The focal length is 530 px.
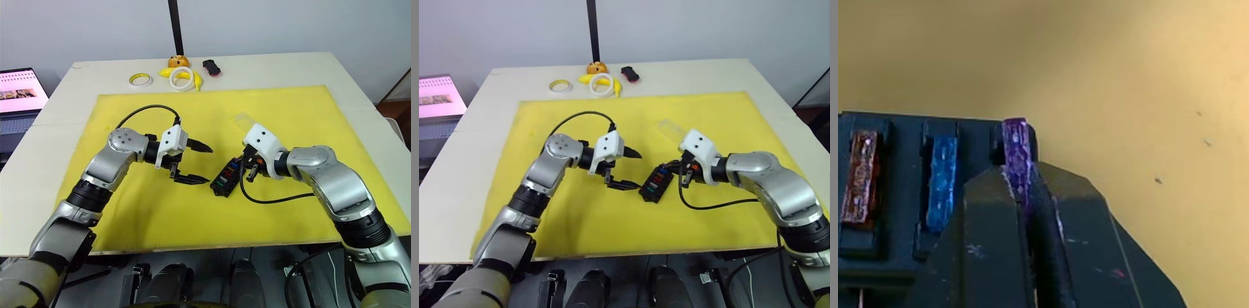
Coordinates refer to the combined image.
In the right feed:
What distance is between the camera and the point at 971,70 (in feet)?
0.522

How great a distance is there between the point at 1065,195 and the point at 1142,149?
0.277 feet

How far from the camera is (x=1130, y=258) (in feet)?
0.237

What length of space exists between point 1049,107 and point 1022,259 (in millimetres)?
96

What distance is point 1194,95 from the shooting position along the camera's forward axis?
0.171 meters

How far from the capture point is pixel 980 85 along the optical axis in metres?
0.158

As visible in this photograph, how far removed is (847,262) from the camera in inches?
4.29

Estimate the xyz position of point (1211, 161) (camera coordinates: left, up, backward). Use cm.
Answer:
(-4.9, -0.2, -16.6)

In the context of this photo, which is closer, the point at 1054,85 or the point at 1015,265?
the point at 1015,265

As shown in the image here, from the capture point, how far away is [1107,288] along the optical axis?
0.067 m

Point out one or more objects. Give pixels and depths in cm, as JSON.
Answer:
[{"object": "purple fuse", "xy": [1012, 140], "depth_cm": 10.7}]

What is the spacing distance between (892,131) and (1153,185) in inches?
3.07

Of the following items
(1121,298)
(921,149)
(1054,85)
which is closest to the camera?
(1121,298)

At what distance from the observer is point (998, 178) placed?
9.4 centimetres

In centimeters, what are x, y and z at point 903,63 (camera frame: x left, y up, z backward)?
(4.2, 2.7, -15.5)

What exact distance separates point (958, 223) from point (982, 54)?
95 mm

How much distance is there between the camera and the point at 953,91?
15.6cm

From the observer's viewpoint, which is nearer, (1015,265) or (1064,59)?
(1015,265)
